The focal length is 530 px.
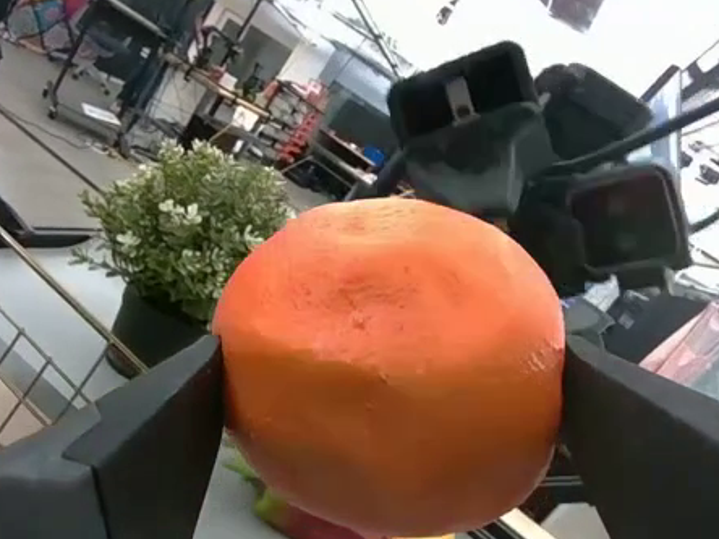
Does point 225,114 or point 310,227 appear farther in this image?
point 225,114

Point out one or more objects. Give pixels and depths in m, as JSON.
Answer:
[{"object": "orange", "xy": [387, 348], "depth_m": 0.085}]

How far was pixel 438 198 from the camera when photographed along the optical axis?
0.186 meters

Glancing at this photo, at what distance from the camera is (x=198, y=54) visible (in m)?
4.386

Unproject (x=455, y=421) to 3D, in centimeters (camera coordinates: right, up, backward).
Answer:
(1.5, -2.4, -8.5)

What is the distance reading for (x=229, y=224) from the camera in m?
0.412

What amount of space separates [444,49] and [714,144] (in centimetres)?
231.2

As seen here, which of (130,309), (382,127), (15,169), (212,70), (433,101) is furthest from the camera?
(382,127)

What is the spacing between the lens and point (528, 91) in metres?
0.226

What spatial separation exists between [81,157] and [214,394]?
3.741 m

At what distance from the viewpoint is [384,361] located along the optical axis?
0.277 ft

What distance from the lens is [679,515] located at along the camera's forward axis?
0.235ft

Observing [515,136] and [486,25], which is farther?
[486,25]

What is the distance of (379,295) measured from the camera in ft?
0.292

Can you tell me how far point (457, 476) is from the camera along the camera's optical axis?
87 millimetres

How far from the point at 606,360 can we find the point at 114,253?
1.308ft

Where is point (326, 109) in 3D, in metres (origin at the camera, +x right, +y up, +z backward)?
(-0.333, 1.585, -5.175)

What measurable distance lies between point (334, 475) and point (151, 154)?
14.436 ft
